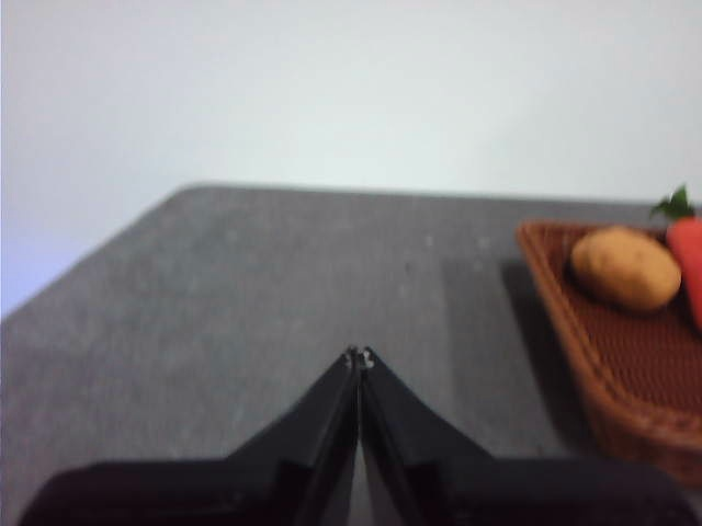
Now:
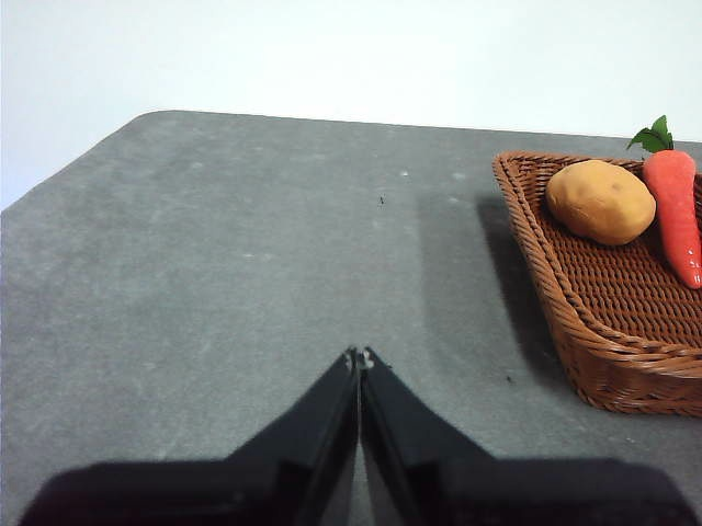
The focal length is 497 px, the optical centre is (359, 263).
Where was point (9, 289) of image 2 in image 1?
[55, 357]
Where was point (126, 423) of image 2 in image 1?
hidden
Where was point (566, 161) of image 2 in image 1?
[589, 230]
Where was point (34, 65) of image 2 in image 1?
[85, 144]
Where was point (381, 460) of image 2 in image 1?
on the gripper
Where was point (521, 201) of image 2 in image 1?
[546, 268]
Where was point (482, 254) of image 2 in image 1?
[508, 322]
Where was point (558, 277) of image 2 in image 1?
[586, 347]
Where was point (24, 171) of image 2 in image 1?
[70, 241]
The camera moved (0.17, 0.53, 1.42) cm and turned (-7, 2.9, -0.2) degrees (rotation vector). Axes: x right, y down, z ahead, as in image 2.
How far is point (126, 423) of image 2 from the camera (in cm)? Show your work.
Same point in image 1: hidden, so can't triangulate
Estimated depth ≈ 25.4 cm
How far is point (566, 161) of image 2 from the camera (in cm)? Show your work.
Same point in image 1: (589, 230)
Lens distortion: small
Corrected for the turn = (589, 230) rotated by (7, -2.9, 0.2) degrees = (563, 170)
Disparity in y = 170 - 161 = 9 px, too small to triangulate
Estimated depth ≈ 46.0 cm
